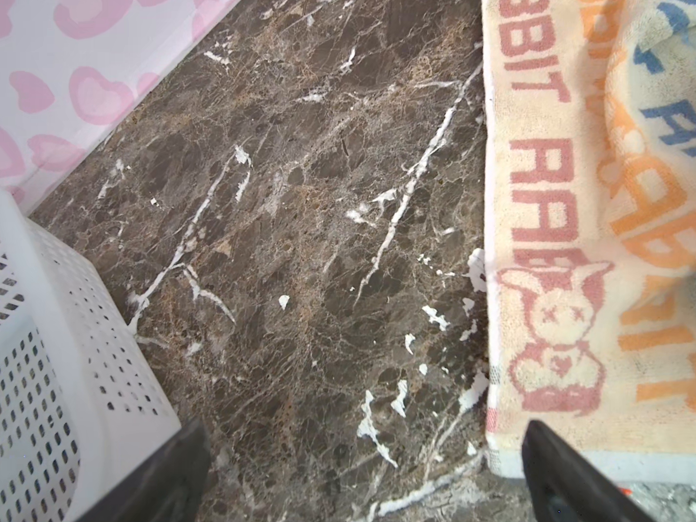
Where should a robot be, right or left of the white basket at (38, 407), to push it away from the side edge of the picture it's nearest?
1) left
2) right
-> 1) left
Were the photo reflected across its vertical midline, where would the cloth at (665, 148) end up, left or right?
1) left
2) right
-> 1) left
